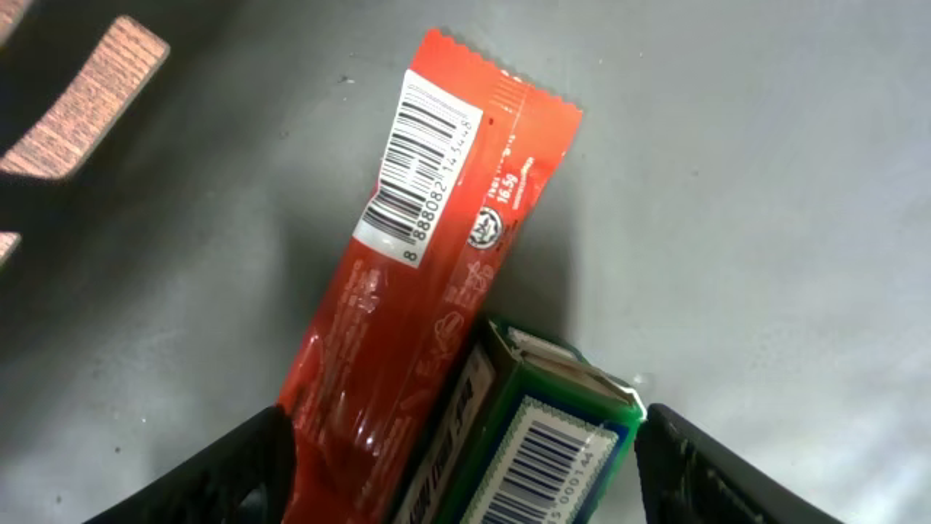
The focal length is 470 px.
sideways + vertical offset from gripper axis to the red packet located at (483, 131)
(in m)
right 0.004 metres and up 0.054 metres
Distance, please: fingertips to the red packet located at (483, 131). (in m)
approx. 0.061 metres
